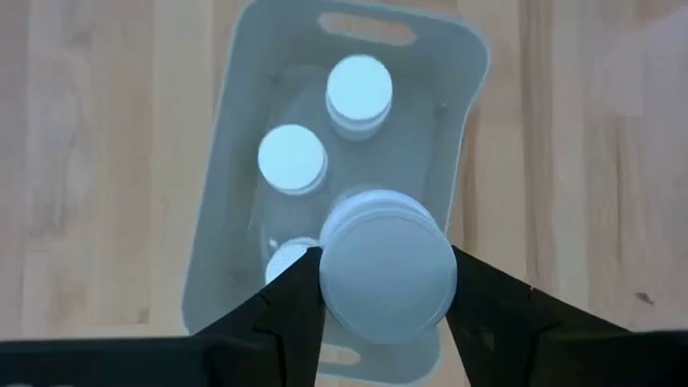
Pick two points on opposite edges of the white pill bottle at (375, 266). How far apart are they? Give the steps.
True size ~ 3.5 cm
Endpoints: (319, 266), (456, 266)
Size in the image = 456 - 319 = 137 px
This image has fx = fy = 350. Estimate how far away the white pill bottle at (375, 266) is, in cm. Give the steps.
Depth = focal length * true size / size in the image = 350 * 3.5 / 137 = 8.9 cm
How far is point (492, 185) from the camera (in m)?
0.26
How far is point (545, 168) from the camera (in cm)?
26.3
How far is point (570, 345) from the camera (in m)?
0.05
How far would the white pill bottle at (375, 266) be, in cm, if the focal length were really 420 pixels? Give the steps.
Depth = focal length * true size / size in the image = 420 * 3.5 / 137 = 10.7 cm
